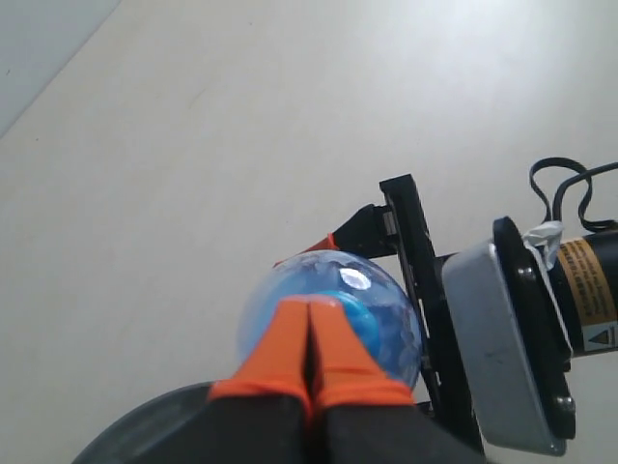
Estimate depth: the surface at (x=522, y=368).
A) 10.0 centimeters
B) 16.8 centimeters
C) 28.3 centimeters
B
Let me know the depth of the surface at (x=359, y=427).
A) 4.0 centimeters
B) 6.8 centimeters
B
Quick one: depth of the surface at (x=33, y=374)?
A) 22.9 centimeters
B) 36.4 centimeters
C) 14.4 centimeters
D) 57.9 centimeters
B
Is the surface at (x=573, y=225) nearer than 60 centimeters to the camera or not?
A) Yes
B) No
A
